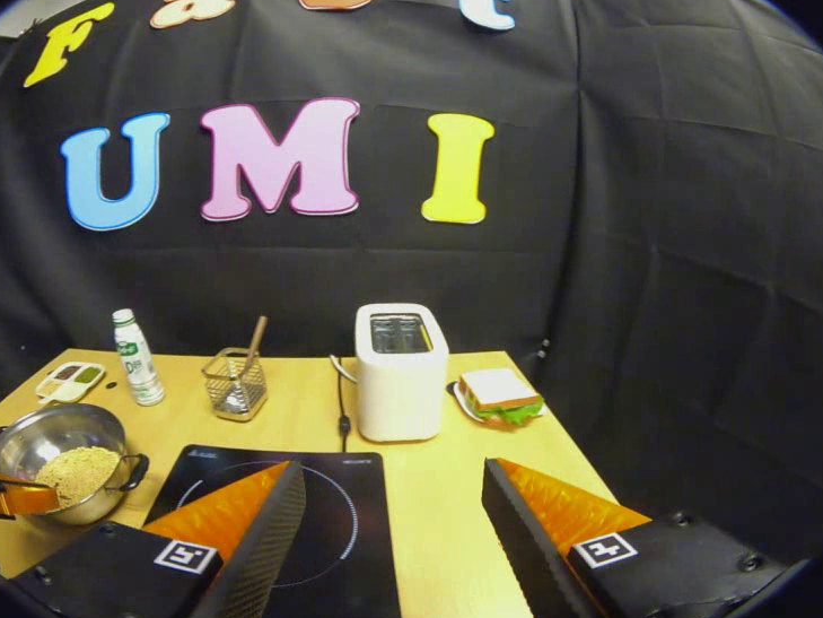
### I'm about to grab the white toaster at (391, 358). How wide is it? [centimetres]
Roughly 12.2 cm.

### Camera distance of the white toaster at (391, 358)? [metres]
Maybe 0.484 m.

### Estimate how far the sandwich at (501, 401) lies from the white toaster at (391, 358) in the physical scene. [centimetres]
I'd say 21.2 cm.

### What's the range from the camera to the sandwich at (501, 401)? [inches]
Roughly 21.7 in.

